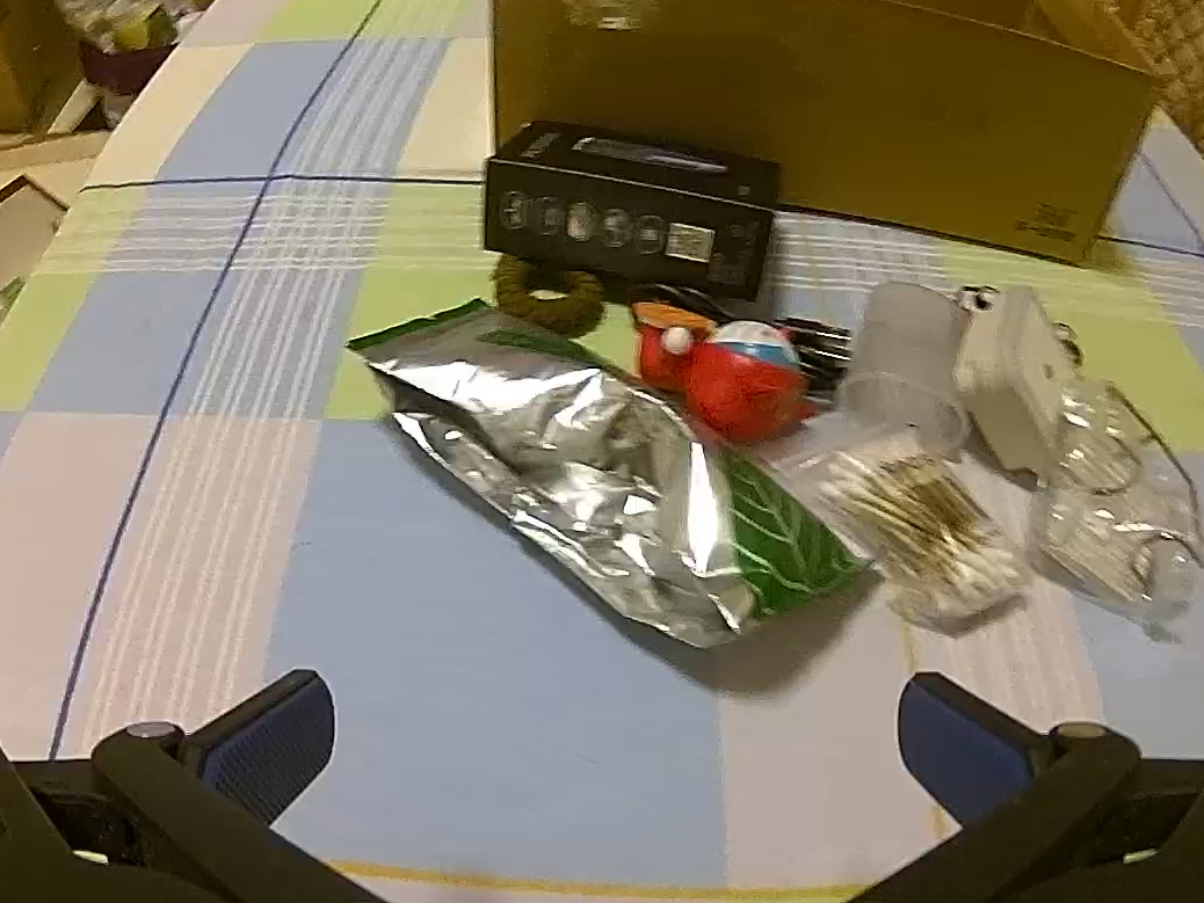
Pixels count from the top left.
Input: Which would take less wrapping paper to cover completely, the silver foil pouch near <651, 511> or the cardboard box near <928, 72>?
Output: the silver foil pouch
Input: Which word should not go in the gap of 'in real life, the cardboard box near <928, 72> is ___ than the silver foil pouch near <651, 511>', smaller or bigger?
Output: smaller
